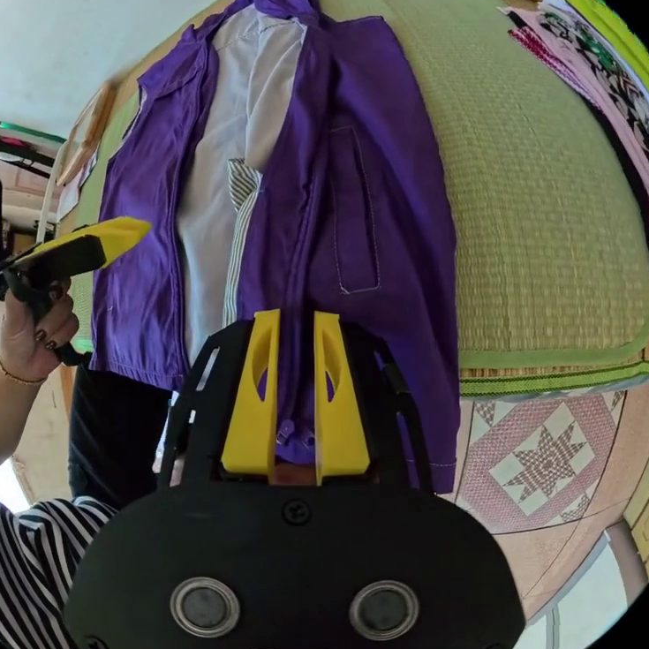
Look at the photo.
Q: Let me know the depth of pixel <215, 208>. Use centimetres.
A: 24.5
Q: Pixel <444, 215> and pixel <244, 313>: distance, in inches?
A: 7.0
